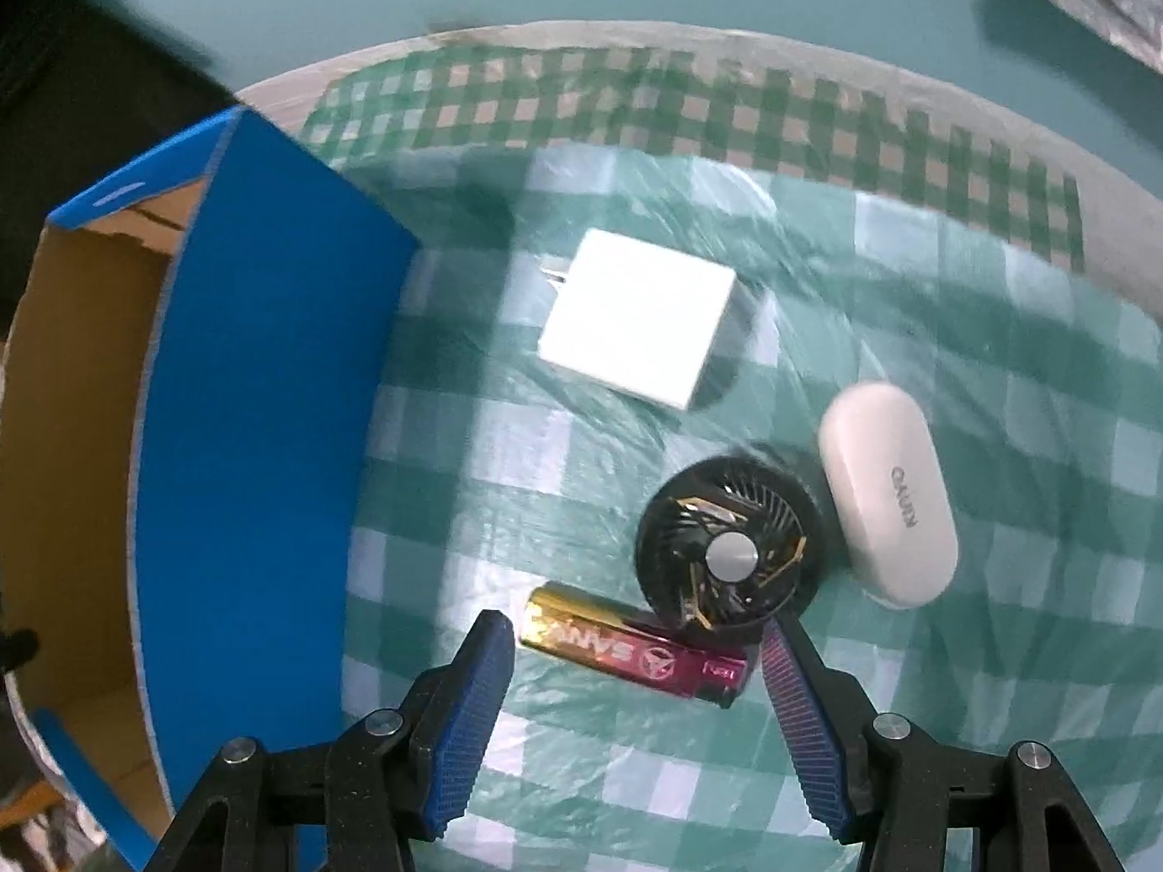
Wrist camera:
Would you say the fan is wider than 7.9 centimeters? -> No.
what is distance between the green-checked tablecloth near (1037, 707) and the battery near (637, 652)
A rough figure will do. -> They're about 18 centimeters apart.
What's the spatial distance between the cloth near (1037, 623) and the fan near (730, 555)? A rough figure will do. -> Somewhere around 14 centimeters.
